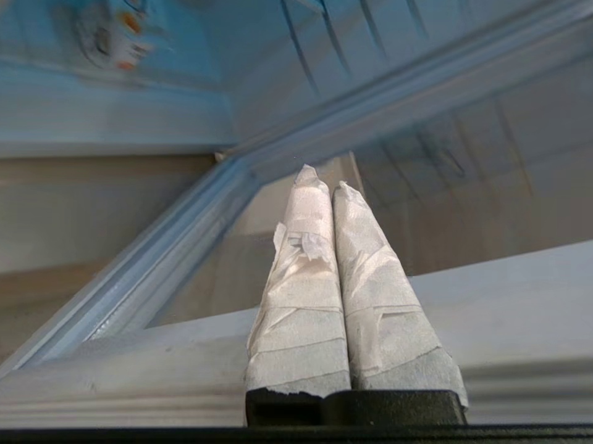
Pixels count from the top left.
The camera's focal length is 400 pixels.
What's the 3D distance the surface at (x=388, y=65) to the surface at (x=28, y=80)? 12.4 inches
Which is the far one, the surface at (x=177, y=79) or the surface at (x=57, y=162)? the surface at (x=177, y=79)
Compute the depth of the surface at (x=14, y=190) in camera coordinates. 12.2 inches
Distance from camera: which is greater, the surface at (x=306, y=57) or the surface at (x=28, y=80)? the surface at (x=306, y=57)
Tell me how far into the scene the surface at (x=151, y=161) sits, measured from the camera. 17.1 inches
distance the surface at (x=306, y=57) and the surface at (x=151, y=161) 8.0 inches
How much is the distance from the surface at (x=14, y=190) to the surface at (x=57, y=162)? 1.8 inches
